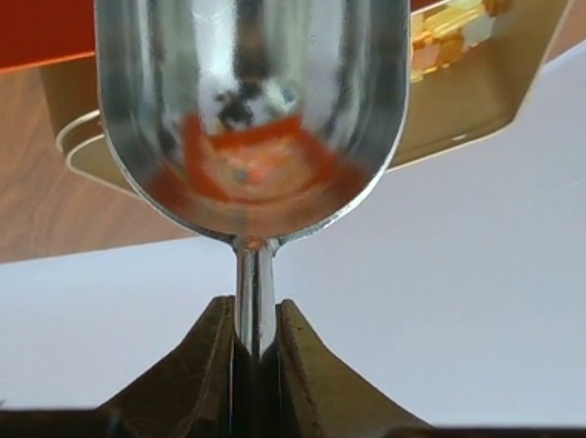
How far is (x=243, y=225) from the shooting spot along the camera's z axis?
0.117m

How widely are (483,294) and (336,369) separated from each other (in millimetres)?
446

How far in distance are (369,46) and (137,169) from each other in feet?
0.159

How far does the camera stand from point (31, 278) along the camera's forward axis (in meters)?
0.598

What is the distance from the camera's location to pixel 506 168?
484 millimetres

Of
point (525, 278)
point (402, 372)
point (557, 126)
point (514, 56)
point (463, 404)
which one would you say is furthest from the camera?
point (402, 372)

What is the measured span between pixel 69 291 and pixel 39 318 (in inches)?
1.66

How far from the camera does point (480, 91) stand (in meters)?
0.349

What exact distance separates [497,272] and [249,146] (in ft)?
1.402

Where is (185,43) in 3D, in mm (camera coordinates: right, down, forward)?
(-20, -32, 111)

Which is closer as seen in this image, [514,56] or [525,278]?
[514,56]

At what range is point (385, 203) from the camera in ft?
1.949

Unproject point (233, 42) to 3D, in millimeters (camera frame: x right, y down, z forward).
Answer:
(-11, -33, 111)

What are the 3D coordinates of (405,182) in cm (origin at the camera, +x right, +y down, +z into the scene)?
(10.4, -3.4, 57.1)

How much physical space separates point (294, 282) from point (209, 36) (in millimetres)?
622

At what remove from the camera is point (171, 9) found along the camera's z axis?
108mm

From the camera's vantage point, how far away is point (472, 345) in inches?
20.83

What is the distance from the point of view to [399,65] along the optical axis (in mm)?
109

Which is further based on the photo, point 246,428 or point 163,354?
point 163,354

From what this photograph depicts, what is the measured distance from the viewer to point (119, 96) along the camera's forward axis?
0.361 feet

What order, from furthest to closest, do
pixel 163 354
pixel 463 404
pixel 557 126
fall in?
1. pixel 163 354
2. pixel 463 404
3. pixel 557 126

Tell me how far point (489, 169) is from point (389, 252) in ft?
0.453

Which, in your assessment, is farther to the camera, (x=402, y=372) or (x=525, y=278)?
(x=402, y=372)
